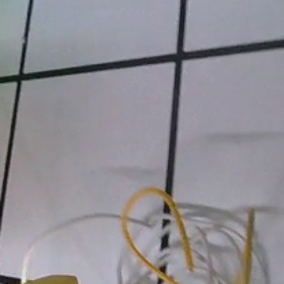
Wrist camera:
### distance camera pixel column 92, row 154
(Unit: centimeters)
24.5 centimeters.

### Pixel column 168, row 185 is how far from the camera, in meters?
0.217 meters.

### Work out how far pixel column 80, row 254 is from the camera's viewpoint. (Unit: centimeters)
23.8 centimeters.

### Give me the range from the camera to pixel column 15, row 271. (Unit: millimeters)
261 millimeters.

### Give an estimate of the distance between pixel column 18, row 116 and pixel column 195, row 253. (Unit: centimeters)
12.5 centimeters.

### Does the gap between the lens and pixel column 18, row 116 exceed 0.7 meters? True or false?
False.

